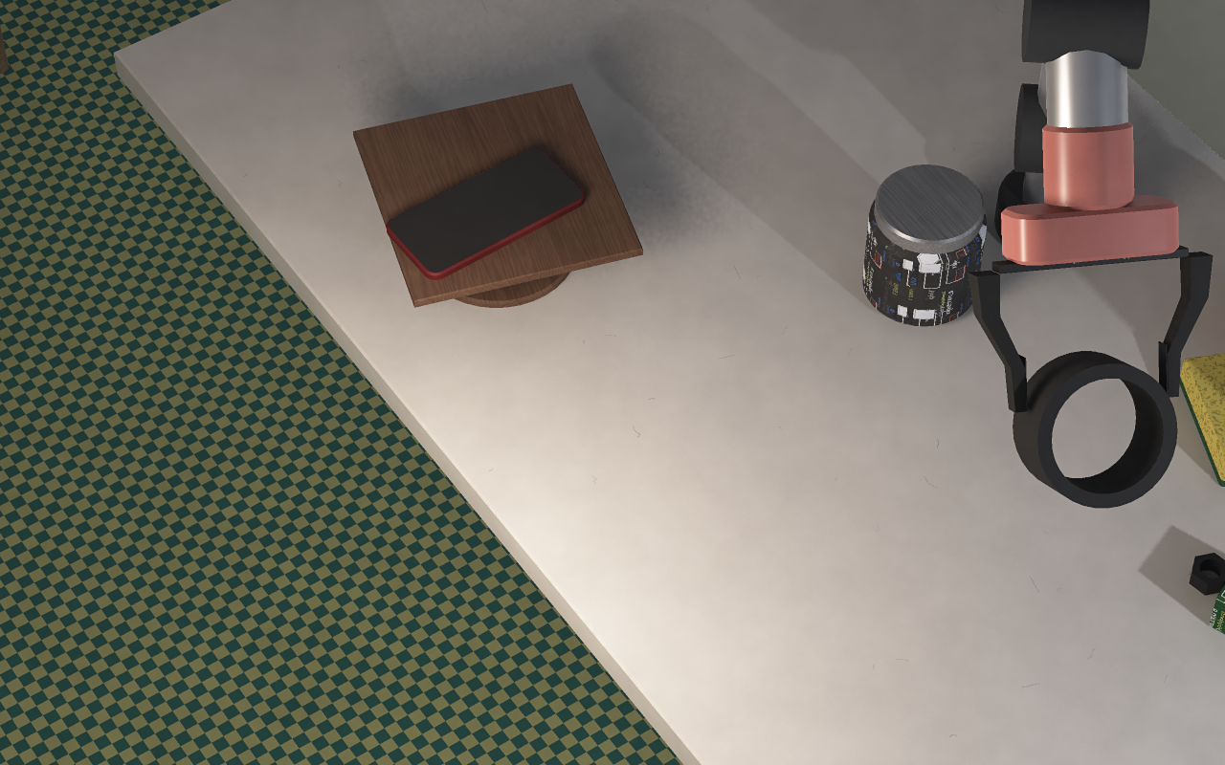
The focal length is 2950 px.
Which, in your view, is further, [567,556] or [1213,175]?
[1213,175]

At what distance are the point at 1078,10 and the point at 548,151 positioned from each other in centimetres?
56.8

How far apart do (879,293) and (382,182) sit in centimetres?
39.0

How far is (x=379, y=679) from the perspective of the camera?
303.8cm

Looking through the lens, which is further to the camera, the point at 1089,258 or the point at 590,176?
the point at 590,176

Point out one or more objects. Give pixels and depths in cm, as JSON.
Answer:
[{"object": "jar", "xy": [924, 245], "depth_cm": 219.1}, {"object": "phone", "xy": [484, 213], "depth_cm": 223.1}]

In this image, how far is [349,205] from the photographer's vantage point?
2.343 meters

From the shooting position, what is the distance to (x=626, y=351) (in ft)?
7.372

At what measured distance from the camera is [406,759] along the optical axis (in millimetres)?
2976

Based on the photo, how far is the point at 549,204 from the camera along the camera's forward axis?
2.237 metres

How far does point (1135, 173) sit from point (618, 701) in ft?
3.015

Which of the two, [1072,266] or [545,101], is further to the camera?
[545,101]

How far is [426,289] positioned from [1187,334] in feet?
1.921

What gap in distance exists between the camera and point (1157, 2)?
293.3 cm

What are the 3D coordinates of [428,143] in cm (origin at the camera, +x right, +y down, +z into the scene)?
(-14.3, -18.5, 228.9)

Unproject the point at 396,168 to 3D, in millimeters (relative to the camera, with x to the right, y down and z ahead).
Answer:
(-166, -165, 2272)

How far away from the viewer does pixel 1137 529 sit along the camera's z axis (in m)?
2.141

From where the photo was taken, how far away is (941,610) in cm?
209.5
